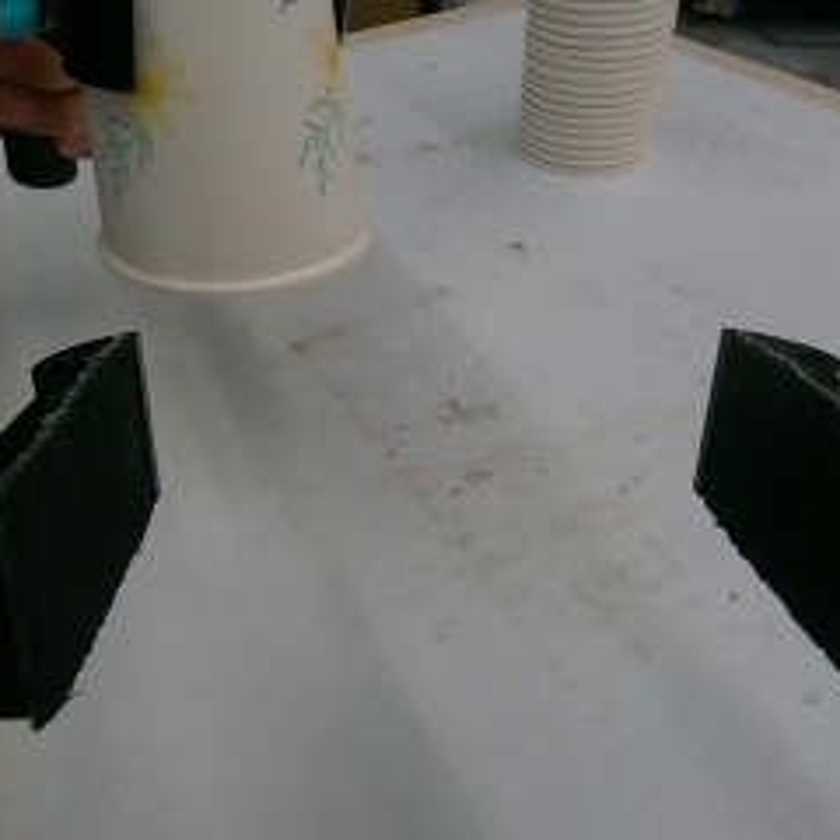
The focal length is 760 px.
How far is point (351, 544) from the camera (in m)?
0.236
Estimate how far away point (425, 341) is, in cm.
30.8
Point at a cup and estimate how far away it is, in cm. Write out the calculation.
Position in the image: (229, 159)
Opposite edges: (93, 154), (343, 122)
Size in the image = √((343 - 93)² + (154 - 122)²) = 252 px
True size ≈ 5.9 cm
Distance from the camera = focal length × true size / size in the image = 760 × 5.9 / 252 = 17.8 cm
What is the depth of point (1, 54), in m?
0.224
